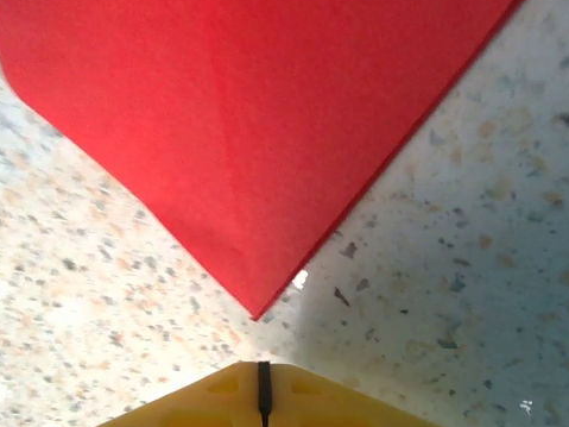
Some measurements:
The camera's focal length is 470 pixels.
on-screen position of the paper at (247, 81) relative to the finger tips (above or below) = Above.
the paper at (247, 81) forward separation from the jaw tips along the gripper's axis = 2.3 centimetres.
